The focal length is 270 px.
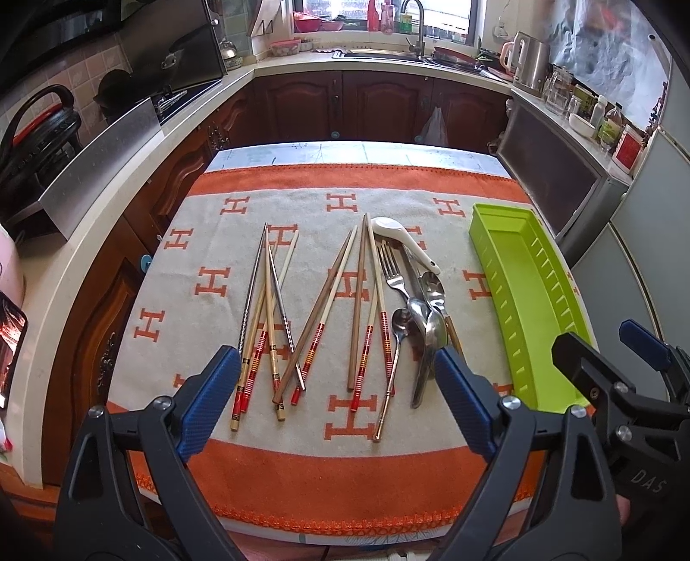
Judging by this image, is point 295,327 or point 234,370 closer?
point 234,370

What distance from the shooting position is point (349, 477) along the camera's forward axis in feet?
0.619

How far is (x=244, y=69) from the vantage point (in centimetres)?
79.2

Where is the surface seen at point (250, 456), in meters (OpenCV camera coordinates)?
(-0.083, 0.177, 0.198)

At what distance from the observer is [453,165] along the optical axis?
1.587ft

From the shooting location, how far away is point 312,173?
0.450 meters

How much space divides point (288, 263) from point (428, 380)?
0.215 meters

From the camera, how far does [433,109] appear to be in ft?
2.983

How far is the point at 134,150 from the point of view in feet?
1.255

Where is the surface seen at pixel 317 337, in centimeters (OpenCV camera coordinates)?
(-2.1, 7.0, 27.2)

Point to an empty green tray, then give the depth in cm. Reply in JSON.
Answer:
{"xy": [531, 294], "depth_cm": 29.4}

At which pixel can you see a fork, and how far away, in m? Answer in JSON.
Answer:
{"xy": [395, 276], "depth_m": 0.317}

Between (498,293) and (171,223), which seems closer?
(498,293)

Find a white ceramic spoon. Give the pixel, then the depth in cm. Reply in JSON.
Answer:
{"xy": [401, 237], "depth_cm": 33.6}

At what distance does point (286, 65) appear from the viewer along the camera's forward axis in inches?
30.81

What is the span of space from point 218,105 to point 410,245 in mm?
669

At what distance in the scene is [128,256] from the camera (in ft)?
1.226

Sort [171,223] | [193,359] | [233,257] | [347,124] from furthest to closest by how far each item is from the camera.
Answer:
[347,124] > [171,223] > [233,257] > [193,359]

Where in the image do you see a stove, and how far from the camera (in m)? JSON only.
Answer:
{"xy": [188, 98], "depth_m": 0.585}

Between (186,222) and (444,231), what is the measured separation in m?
0.411

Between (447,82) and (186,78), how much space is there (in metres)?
1.020
